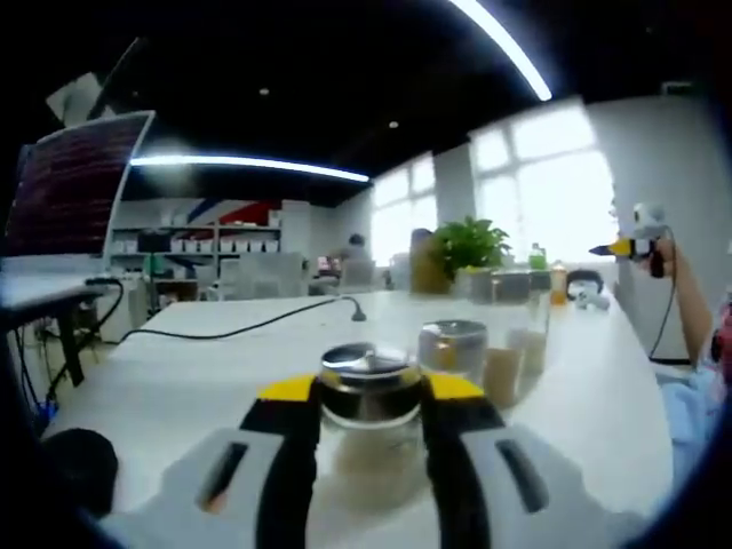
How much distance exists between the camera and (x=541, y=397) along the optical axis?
6.46 inches

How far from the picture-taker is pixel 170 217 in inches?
141.82

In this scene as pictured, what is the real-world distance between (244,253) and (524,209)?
2.684 meters

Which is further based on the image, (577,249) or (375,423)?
(577,249)

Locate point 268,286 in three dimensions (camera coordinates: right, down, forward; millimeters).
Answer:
(-665, 96, 1417)

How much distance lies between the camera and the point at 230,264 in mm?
2014

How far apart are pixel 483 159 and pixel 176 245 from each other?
5591mm

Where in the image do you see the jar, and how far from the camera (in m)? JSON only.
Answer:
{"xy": [368, 418], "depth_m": 0.083}

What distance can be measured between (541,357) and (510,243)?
2.565 metres

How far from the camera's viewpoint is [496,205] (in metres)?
2.468

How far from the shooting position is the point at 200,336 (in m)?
0.345

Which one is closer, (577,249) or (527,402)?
(527,402)

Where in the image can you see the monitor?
[74, 183]

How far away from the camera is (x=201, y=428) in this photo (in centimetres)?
12.3

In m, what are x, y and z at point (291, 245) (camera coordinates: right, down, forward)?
(-1.811, -0.578, 5.066)

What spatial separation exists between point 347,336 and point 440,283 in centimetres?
79.9

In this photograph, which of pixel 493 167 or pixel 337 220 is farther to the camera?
pixel 337 220

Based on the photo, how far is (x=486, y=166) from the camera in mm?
2531

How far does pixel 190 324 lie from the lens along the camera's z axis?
441mm
